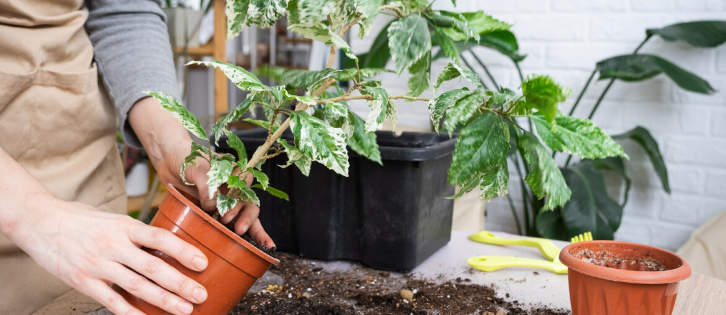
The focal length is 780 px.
**What is the distance between the camera and the black plastic plant container, in cm? Roughly is fine. Spell it out.**
one hundred eight centimetres

**What depth would a depth sensor at the camera report for the yellow tool handle near (x=514, y=263), in cm? Roughly is fine. Spell it out.**
one hundred seven centimetres

**Between the green leaf near (x=649, y=71) and the orange plastic pot rim near (x=625, y=273), which is nearer the lens?**
the orange plastic pot rim

**Tell me if the spot at pixel (x=526, y=8) is beyond 400 centimetres from the camera.**
nope

**Does the camera see the spot at pixel (x=416, y=207) at a greater distance than the spot at pixel (x=149, y=268)?**
yep

**distance camera the spot at pixel (x=108, y=11)
Measure in cm. Roughly is fine. Spell it out.**
one hundred seven centimetres

